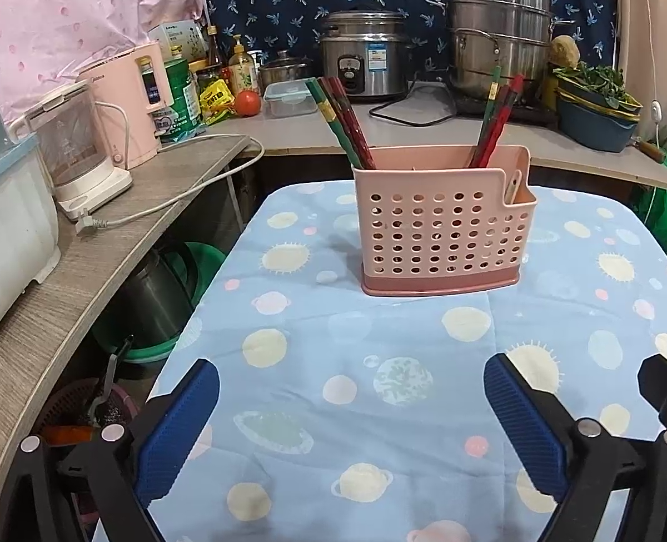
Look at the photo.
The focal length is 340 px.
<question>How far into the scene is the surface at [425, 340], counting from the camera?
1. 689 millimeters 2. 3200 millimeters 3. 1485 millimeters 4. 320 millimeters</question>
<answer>4</answer>
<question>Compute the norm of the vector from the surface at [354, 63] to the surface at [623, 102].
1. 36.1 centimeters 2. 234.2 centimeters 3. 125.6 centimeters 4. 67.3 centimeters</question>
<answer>4</answer>
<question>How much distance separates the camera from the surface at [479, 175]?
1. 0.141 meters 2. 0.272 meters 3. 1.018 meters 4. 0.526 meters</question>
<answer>2</answer>
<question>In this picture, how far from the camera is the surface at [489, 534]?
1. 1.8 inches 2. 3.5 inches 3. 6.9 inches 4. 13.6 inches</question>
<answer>3</answer>
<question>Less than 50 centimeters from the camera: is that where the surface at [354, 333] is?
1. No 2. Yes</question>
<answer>2</answer>
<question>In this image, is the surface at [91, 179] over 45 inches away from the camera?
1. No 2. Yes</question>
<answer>1</answer>
